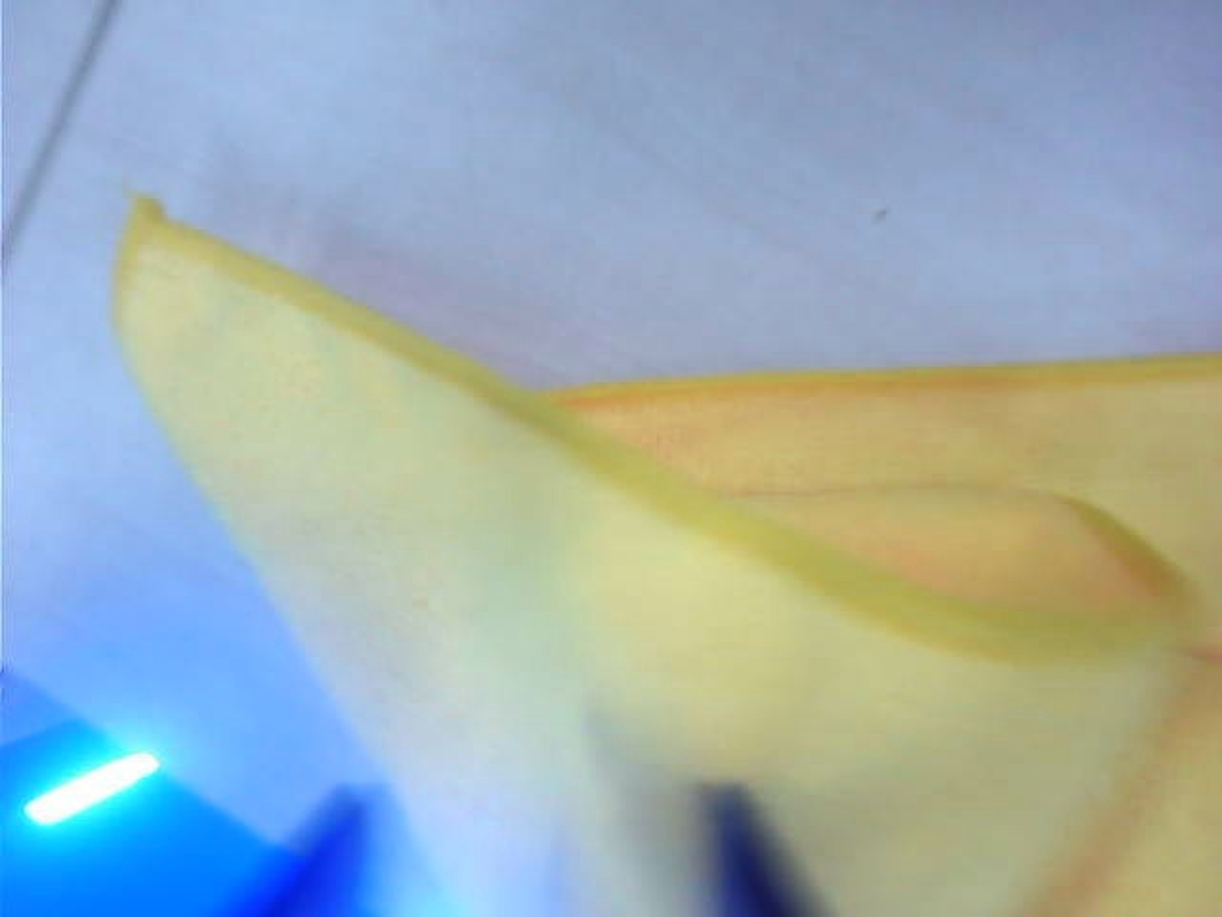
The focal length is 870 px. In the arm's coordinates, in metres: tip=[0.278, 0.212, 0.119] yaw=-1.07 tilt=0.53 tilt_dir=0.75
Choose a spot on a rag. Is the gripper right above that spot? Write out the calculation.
Rag: at (631, 631)
Going straight down, the gripper lands at: (641, 620)
Error right in the picture: about -0.002 m
Error up in the picture: about -0.002 m
Picture right, in the arm's axes = (cos(yaw), sin(yaw)) = (cos(-1.07), sin(-1.07)) = (0.480, -0.877)
Picture up, in the arm's axes = (-sin(yaw), cos(yaw)) = (0.877, 0.480)
Move = error right * picture right + error up * picture up = -0.002 * (0.480, -0.877) + (-0.002) * (0.877, 0.480) = (-0.003, 0.001) m
Target = tip + move = (0.278, 0.212) + (-0.003, 0.001) = (0.275, 0.213) m
Distance to move = sqrt((-0.003)^2 + 0.001^2) = 0.003 m
Lined up (within 0.02 m)? 0.003 < 0.02, so yes
